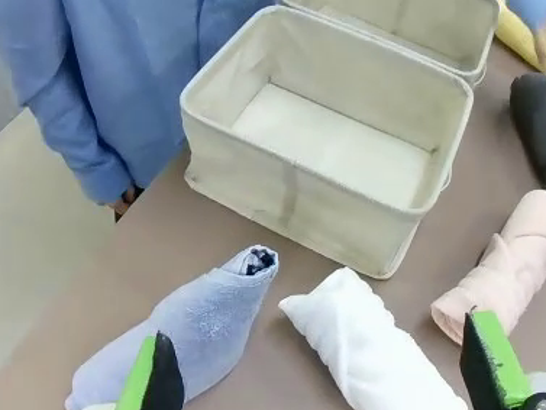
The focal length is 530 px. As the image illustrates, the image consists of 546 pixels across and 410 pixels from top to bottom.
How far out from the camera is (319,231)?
1.867 ft

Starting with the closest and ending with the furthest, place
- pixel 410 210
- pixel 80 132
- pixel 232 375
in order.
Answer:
pixel 410 210
pixel 232 375
pixel 80 132

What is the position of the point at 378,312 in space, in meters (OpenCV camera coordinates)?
(0.102, 0.103, 0.492)

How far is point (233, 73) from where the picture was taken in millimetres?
622

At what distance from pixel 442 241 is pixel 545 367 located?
20.3 cm

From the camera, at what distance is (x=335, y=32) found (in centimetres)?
61.9

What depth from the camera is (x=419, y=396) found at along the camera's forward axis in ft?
1.461

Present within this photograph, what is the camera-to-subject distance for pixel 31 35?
0.551m

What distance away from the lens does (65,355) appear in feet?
1.659

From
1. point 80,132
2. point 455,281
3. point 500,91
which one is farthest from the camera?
point 500,91

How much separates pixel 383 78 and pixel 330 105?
0.096 metres

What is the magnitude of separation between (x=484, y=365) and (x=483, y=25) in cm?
73.7

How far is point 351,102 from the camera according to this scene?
69.1 cm

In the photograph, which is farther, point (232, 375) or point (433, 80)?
point (433, 80)

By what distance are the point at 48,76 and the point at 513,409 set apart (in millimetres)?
647

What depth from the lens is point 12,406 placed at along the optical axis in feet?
1.536

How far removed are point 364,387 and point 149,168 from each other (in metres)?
0.499

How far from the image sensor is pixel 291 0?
2.287 feet

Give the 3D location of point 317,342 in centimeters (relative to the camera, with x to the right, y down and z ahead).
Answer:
(4.3, 13.1, 48.9)

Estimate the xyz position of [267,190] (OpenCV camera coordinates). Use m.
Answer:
(-0.006, -0.015, 0.559)

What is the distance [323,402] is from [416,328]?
0.136 m

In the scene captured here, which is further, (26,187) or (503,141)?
(26,187)

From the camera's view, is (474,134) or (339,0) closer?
(474,134)
